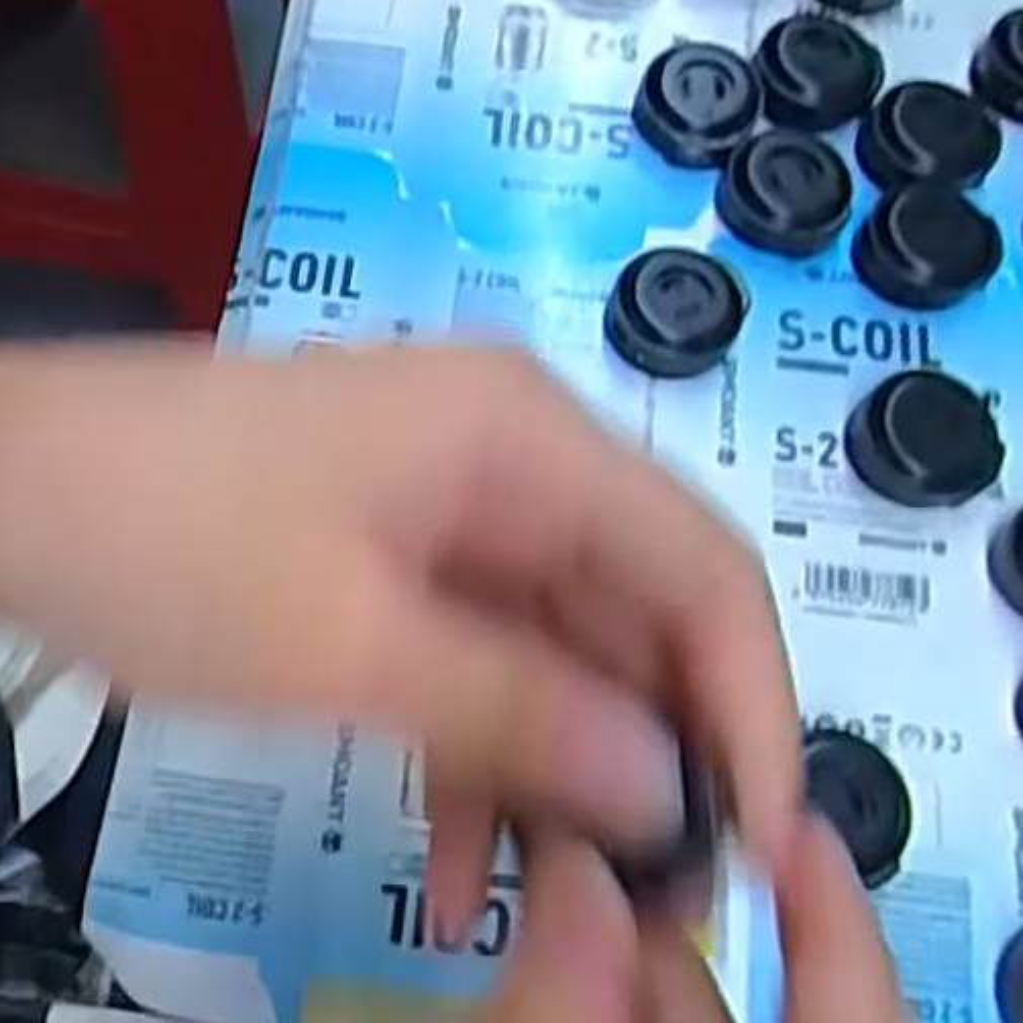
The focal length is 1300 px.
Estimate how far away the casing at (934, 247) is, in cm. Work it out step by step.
Endpoints: (851, 247), (1002, 247)
Physical span ≈ 3.6 cm
Apparent span = 1002 - 851 = 151 px
Depth = focal length × physical span / apparent span = 1300 × 3.6 / 151 = 31.0 cm
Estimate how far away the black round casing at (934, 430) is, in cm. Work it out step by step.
Endpoints: (844, 442), (1003, 443)
Physical span ≈ 3.5 cm
Apparent span = √((1003 - 844)² + (443 - 442)²) = 159 px
Depth = focal length × physical span / apparent span = 1300 × 3.5 / 159 = 28.6 cm
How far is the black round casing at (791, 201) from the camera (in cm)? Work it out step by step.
Endpoints: (714, 193), (852, 193)
Physical span ≈ 3.3 cm
Apparent span = 852 - 714 = 138 px
Depth = focal length × physical span / apparent span = 1300 × 3.3 / 138 = 31.1 cm
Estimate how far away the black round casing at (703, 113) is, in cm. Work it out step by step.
Endpoints: (632, 106), (759, 106)
Physical span ≈ 3.2 cm
Apparent span = 759 - 632 = 127 px
Depth = focal length × physical span / apparent span = 1300 × 3.2 / 127 = 32.8 cm
